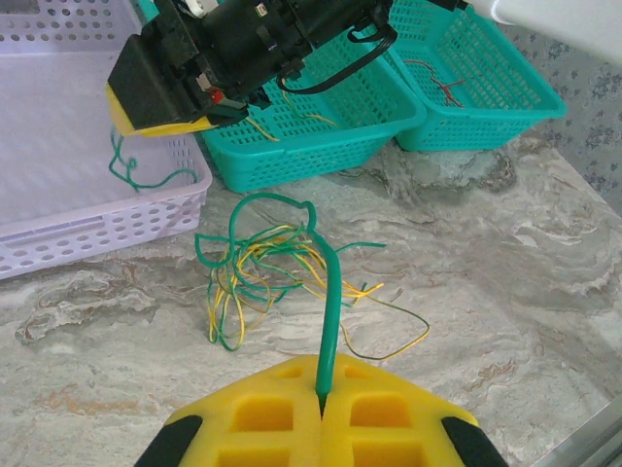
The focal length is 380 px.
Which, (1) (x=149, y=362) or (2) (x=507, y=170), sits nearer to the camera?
(1) (x=149, y=362)

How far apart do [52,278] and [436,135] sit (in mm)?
474

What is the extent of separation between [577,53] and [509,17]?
65.9cm

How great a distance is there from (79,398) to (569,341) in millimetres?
504

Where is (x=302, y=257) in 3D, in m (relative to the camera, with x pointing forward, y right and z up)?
(0.410, -0.014, -0.025)

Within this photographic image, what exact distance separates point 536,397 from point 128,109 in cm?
45.8

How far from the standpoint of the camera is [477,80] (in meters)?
0.667

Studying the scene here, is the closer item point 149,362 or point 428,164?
point 149,362

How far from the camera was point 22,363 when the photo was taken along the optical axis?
0.958ft

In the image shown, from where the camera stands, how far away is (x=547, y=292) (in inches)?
18.89

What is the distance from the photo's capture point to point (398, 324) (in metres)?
0.398

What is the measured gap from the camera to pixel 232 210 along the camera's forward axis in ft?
1.387

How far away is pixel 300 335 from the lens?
1.193ft

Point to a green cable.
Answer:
[329,292]

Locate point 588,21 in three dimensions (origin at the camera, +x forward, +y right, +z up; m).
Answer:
(0.181, 0.131, 0.102)

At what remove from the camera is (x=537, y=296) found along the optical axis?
0.472 m

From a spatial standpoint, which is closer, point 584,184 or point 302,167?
point 302,167

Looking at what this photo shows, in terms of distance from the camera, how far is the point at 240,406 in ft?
0.228
